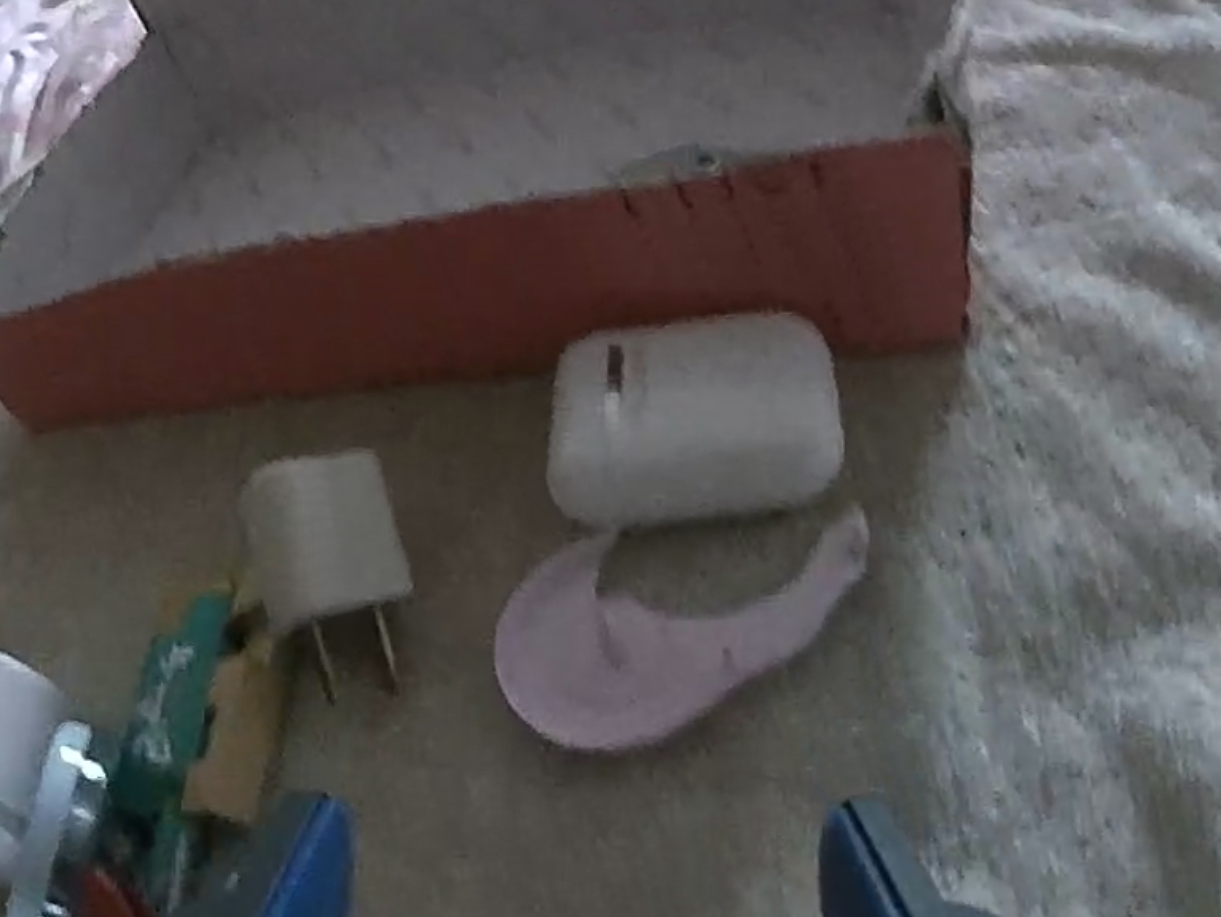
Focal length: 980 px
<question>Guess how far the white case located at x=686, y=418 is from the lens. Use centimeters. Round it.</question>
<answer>About 17 centimetres.</answer>
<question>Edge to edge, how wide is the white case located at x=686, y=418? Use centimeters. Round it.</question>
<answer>5 centimetres, roughly.</answer>
